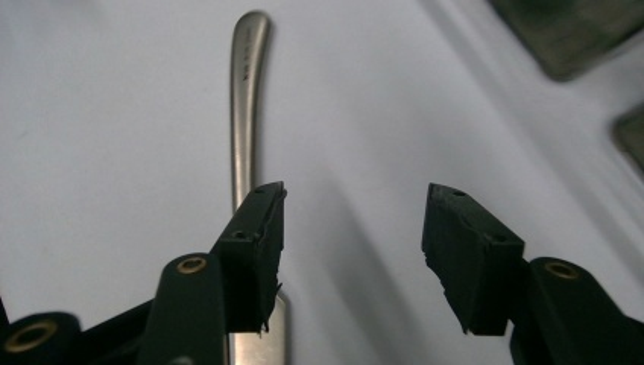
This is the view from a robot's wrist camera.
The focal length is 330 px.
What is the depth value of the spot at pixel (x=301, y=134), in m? 0.152 m
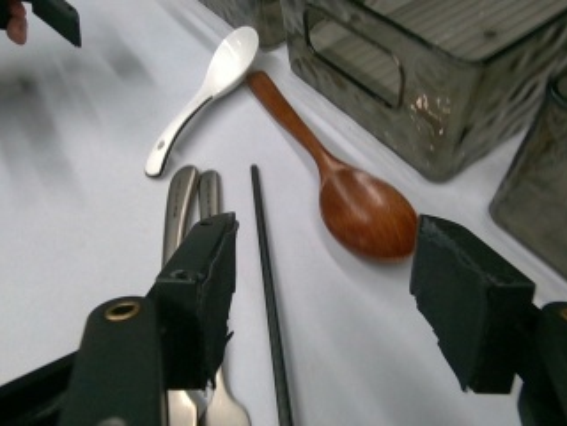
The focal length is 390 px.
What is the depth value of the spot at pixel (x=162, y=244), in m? 0.216 m
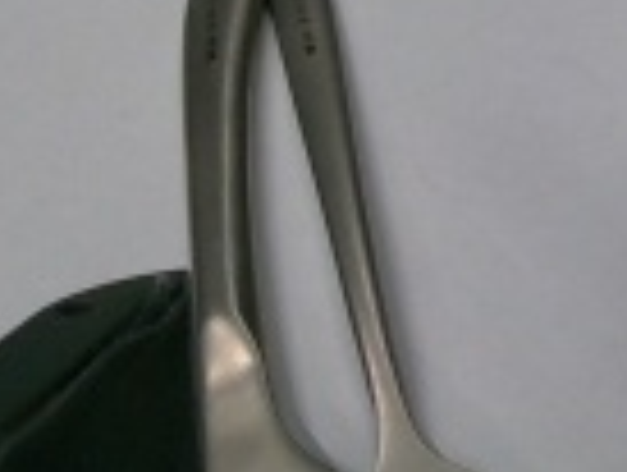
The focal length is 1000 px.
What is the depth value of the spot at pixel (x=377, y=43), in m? 0.210 m
